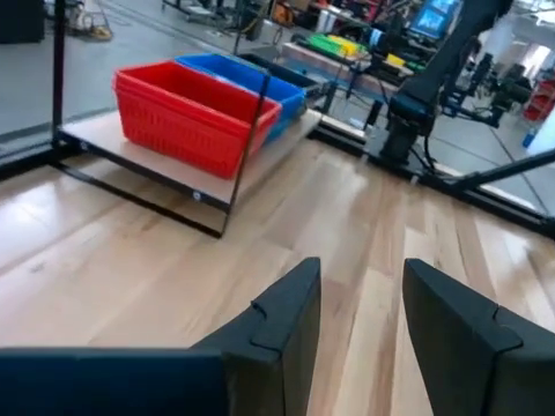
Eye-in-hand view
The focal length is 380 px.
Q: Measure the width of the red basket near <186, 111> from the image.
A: ~5.9 inches.
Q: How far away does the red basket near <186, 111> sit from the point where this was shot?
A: ~14.8 inches.
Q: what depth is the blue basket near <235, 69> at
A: ~22.5 inches.
